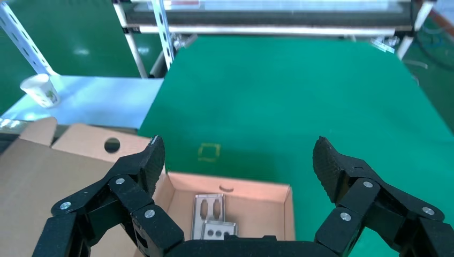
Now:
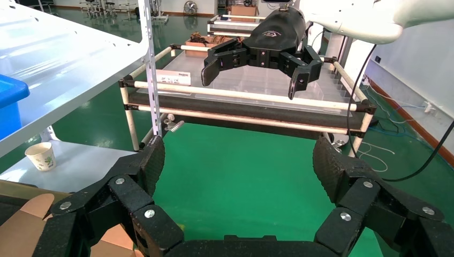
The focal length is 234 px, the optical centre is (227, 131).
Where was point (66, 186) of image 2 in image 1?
[75, 120]
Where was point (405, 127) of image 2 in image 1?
[441, 36]
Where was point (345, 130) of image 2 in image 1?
[392, 31]
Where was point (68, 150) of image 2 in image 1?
[71, 84]
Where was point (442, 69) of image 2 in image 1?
out of view
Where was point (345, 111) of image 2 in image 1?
[394, 4]
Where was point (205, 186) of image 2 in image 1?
[237, 101]
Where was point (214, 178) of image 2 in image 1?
[246, 92]
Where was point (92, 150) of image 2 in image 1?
[98, 82]
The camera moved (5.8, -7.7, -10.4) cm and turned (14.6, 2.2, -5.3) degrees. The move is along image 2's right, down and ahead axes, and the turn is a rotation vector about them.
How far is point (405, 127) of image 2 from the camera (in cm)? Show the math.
Match in image 1: (441, 36)
Lens distortion: small
With the camera's turn undone = (441, 36) rotated by (-14.6, -2.2, 5.3) degrees = (419, 120)
Parallax in x = 419 - 405 = 14 px
Pixels from centre = 419 - 227 = 192 px
Depth = (focal length · move right - pixels from centre · move ahead) / parallax = (234 · 5.8 - 192 · (-10.4)) / 14 = (1357.2 - (-1996.8)) / 14 = 3354 / 14 = 239.6 cm
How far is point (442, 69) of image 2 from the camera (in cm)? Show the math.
Match in image 1: out of view, so can't triangulate
Depth ≈ 206.9 cm
